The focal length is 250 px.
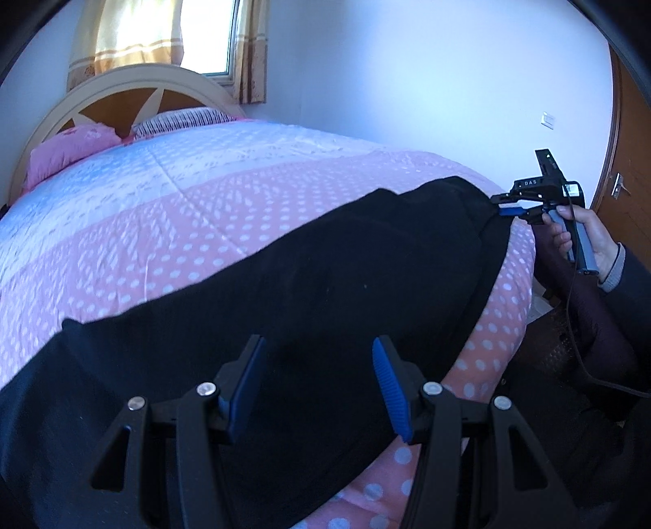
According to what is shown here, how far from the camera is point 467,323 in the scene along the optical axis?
169mm

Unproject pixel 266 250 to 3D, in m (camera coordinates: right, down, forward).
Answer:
(-0.042, -0.023, 0.202)

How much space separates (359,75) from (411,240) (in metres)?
1.884

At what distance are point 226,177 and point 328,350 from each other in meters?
0.351

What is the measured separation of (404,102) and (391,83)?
18.6 cm

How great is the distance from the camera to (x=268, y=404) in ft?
0.382

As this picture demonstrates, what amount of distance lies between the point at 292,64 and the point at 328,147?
1.809m

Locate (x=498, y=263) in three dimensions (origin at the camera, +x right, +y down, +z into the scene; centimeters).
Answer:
(21.5, -1.8, 23.9)

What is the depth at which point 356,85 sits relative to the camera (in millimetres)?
1445

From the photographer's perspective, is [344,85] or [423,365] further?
[344,85]

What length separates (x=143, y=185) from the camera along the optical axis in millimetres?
352

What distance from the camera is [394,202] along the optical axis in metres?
0.274

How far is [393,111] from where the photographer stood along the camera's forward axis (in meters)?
1.353

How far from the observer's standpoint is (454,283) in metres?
0.191

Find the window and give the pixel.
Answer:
[207, 36]

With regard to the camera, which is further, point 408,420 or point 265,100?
point 265,100

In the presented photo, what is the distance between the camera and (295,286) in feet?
0.567

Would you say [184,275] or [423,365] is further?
[184,275]
